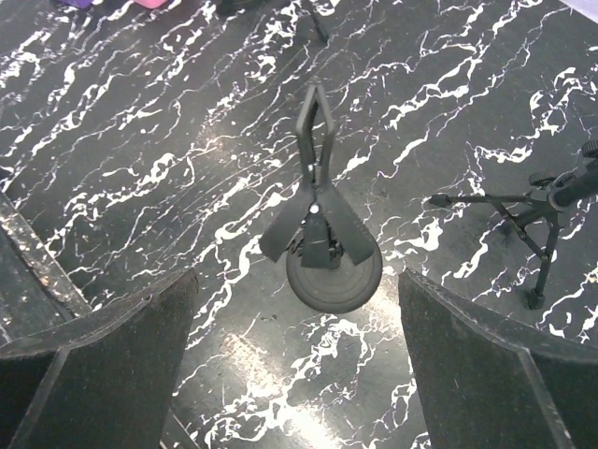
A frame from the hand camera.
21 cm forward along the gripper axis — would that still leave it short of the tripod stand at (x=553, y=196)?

no

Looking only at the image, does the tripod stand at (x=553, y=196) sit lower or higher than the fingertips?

higher

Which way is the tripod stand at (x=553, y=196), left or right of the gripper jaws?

right

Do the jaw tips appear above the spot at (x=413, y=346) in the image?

yes

